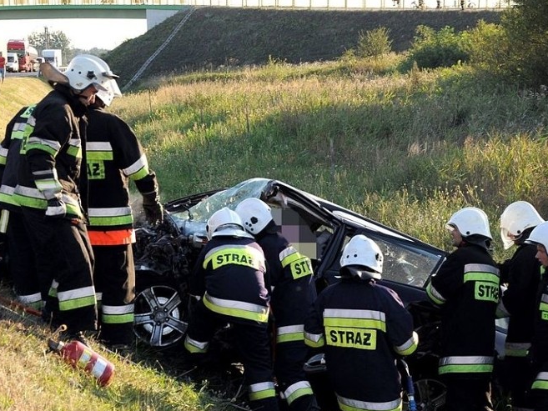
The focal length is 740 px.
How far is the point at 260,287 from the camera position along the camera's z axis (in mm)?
5020

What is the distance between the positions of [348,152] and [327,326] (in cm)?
881

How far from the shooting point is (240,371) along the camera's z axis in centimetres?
595

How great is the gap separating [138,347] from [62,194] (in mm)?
1469

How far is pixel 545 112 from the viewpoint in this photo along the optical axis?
577 inches

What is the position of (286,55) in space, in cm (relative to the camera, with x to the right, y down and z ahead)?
(87, -1038, 5177)

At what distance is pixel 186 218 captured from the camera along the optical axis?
620 cm

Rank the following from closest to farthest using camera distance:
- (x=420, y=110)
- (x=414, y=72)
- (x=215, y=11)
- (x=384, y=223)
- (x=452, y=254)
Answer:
1. (x=452, y=254)
2. (x=384, y=223)
3. (x=420, y=110)
4. (x=414, y=72)
5. (x=215, y=11)

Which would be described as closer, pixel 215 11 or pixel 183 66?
pixel 183 66

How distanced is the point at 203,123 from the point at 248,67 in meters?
24.3

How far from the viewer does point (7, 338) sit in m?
4.41

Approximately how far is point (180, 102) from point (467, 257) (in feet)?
53.3

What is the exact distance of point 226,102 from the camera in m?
18.4

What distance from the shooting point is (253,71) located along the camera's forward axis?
109 ft

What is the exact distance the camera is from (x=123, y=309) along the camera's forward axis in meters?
5.32

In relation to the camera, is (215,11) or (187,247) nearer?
(187,247)

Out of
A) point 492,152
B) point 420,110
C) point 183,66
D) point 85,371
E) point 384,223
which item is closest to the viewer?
point 85,371

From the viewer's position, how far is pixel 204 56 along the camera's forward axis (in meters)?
54.4

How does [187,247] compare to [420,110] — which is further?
[420,110]

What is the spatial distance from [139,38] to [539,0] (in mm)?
47783

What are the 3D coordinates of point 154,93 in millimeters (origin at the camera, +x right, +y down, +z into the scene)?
(-4156, -3893, 26171)

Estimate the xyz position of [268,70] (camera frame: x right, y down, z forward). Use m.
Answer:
(-0.24, -5.62, 31.17)

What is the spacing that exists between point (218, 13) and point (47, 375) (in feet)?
202
